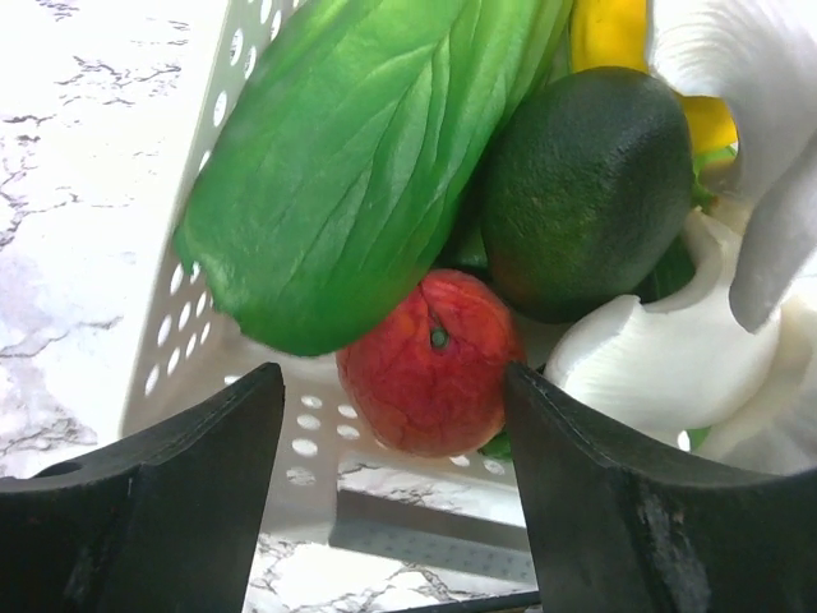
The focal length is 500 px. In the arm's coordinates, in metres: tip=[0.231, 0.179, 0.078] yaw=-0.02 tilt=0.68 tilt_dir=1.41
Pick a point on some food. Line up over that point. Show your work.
Food: at (421, 377)
Going straight down, the gripper lands at: (391, 375)
Offset right in the picture ≈ 0.008 m
Offset up in the picture ≈ 0.001 m
Picture right, in the arm's axes = (cos(yaw), sin(yaw)) = (cos(-0.02), sin(-0.02)) = (1.000, -0.020)
Picture up, in the arm's axes = (-sin(yaw), cos(yaw)) = (0.020, 1.000)
Move = offset right × picture right + offset up × picture up = 0.008 × (1.000, -0.020) + 0.001 × (0.020, 1.000) = (0.008, 0.001) m
New position = tip + move = (0.231, 0.179) + (0.008, 0.001) = (0.239, 0.180) m
Length of the move = √(0.008² + 0.001²) = 0.008 m
Already lined up (within 0.02 m)? 0.008 < 0.02, so yes
